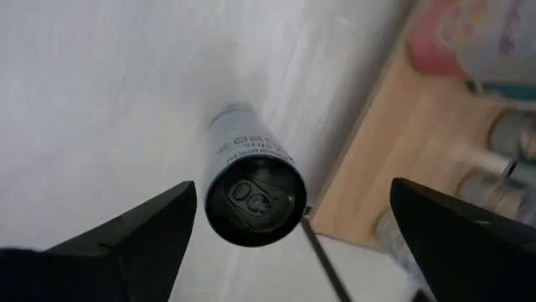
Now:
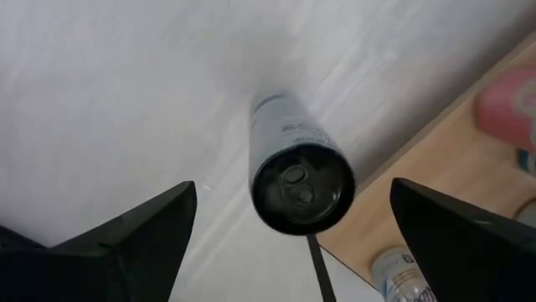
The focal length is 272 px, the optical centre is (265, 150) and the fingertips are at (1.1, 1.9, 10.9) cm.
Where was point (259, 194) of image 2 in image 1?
[213, 214]
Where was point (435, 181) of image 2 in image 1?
[398, 144]
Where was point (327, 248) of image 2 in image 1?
[327, 233]
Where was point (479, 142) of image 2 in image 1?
[425, 85]
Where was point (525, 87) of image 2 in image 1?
[441, 22]
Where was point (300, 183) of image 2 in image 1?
[249, 197]
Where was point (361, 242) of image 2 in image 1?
[357, 216]
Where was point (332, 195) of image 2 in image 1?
[288, 197]
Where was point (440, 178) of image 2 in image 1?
[402, 138]
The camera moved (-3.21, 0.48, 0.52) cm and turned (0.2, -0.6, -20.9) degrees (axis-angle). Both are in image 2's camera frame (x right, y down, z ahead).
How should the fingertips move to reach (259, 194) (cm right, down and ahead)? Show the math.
In image 1: (213, 214)
Lens distortion: small
Without the rotation = (213, 214) rotated by (-0.2, 0.6, 20.9) degrees = (196, 193)
Disparity in x = 196 - 259 = -63 px
Pixels from centre = 196 - 265 = -69 px
Depth = (focal length * move right - pixels from centre * move ahead) / disparity = (272 * (-3.21) - (-69) * 0.52) / (-63) = (-873.12 - (-35.88)) / (-63) = -837.24 / (-63) = 13.3 cm
Right of the camera = (x - centre x) * depth / focal length = (259 - 265) * 13.3 / 272 = -0.3 cm
Down from the camera = (y - centre y) * depth / focal length = (194 - 150) * 13.3 / 272 = 2.2 cm
Offset = (right, down, depth) - fingertips = (-0.3, 2.2, 13.3) - (1.1, 1.9, 10.9) = (-1.4, 0.3, 2.4) cm
Between the fingers? no
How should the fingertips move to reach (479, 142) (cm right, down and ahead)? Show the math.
In image 1: (425, 85)
Lens distortion: small
Without the rotation = (425, 85) rotated by (-0.2, 0.6, 20.9) degrees = (441, 148)
Disparity in x = 441 - 479 = -38 px
Pixels from centre = 441 - 265 = 176 px
Depth = (focal length * move right - pixels from centre * move ahead) / disparity = (272 * (-3.21) - 176 * 0.52) / (-38) = (-873.12 - 91.52) / (-38) = -964.64 / (-38) = 25.4 cm
Right of the camera ~ 20.2 cm
Down from the camera ~ -0.8 cm
Offset = (right, down, depth) - fingertips = (20.2, -0.8, 25.4) - (1.1, 1.9, 10.9) = (19.1, -2.7, 14.5) cm
Between the fingers? no
